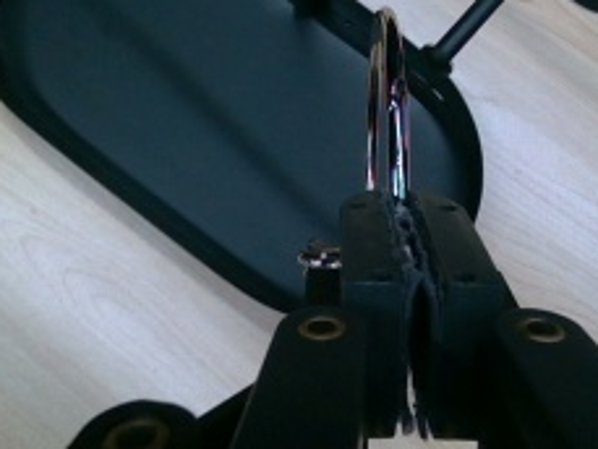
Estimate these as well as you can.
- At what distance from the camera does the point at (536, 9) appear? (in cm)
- The z-distance from the camera to the point at (536, 9) is 31.6 centimeters.
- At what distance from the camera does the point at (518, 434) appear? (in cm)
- The z-distance from the camera to the point at (518, 434) is 6.3 centimeters.
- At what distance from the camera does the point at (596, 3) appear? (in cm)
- The z-distance from the camera to the point at (596, 3) is 12.7 centimeters.
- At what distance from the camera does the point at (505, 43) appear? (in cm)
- The z-distance from the camera to the point at (505, 43) is 31.6 centimeters.
